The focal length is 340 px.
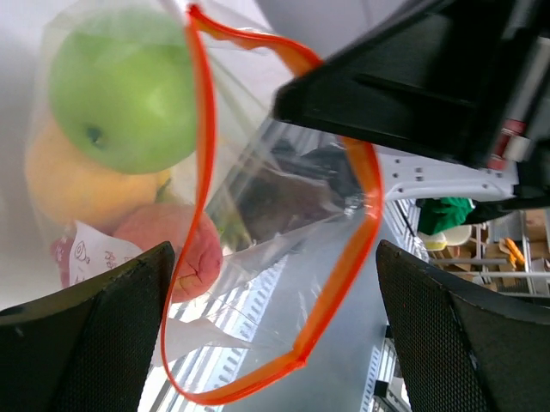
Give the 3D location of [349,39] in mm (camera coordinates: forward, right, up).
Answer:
(597, 129, 294)

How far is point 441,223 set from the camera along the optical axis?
136.3 centimetres

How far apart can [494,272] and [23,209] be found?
4.34 meters

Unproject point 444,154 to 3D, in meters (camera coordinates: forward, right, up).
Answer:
(0.128, 0.064, 0.019)

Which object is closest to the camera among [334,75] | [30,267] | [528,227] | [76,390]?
[76,390]

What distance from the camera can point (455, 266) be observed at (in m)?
3.94

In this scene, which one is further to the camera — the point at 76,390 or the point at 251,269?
the point at 251,269

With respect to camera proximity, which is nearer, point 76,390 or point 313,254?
point 76,390

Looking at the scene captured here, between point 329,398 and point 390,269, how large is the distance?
0.51 m

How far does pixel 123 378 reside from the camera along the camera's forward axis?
0.10 meters

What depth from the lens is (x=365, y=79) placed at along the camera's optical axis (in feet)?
0.41

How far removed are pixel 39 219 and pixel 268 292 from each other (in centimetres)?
28.8

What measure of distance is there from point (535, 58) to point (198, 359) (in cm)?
37.7

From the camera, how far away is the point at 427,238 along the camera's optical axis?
158.0cm

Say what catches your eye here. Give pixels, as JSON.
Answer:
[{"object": "zipper", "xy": [370, 194]}]

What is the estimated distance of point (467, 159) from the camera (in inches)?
4.93

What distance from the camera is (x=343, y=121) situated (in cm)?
12.8

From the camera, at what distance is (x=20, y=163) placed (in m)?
0.26
